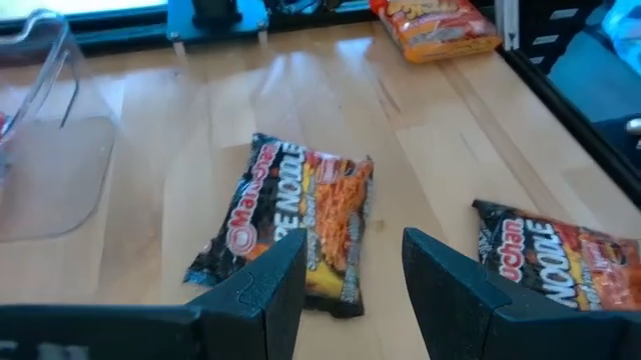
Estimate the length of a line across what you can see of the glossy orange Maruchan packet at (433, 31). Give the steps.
True size ≈ 13.5 cm
Endpoints: (389, 31), (496, 31)
Apparent size = 496 - 389 = 107 px
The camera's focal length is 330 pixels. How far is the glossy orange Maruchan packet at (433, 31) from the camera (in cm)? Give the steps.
Distance = focal length · true size / apparent size = 330 · 13.5 / 107 = 41.6 cm
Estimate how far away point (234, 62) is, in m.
0.405
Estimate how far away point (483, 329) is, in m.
0.061
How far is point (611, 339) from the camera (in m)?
0.036
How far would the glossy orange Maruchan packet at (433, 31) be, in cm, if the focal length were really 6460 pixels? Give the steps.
Distance = focal length · true size / apparent size = 6460 · 13.5 / 107 = 815.0 cm
